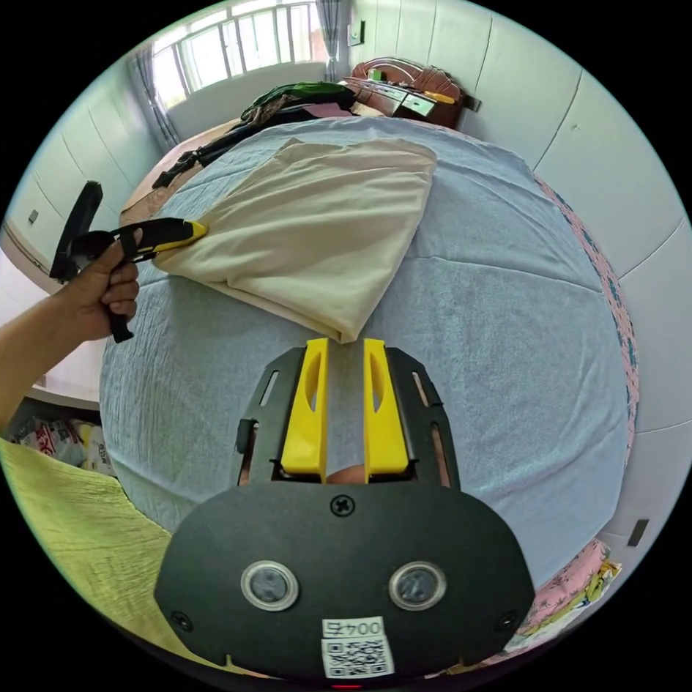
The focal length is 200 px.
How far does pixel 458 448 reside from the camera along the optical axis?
0.158 m

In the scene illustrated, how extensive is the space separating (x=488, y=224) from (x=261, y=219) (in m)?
0.332

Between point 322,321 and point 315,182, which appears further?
point 315,182

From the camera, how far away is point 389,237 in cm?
21.3

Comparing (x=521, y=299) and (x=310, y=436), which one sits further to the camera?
(x=521, y=299)

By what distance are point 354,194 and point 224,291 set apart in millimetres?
207

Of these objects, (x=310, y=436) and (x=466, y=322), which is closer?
(x=310, y=436)

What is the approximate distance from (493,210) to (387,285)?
11.26 inches

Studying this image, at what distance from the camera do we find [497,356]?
18.3 cm

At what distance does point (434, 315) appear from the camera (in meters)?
0.195

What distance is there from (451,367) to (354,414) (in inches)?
4.03

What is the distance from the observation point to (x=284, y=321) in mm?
193

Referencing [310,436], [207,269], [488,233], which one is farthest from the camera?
[488,233]

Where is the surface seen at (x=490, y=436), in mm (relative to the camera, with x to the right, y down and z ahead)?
(143, 89, 160)

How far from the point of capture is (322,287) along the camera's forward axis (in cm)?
19.2

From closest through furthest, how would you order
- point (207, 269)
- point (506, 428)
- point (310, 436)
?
point (310, 436), point (506, 428), point (207, 269)

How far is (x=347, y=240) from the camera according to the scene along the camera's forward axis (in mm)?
210

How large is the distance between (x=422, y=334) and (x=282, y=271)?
0.156 metres

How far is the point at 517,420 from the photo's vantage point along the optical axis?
6.44 inches

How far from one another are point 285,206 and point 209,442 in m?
0.287

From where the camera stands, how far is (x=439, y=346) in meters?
0.186

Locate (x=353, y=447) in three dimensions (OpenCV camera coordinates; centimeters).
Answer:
(0.6, 8.6, 16.1)

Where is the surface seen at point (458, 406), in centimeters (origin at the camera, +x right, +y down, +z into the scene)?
(10.5, 5.6, 17.0)
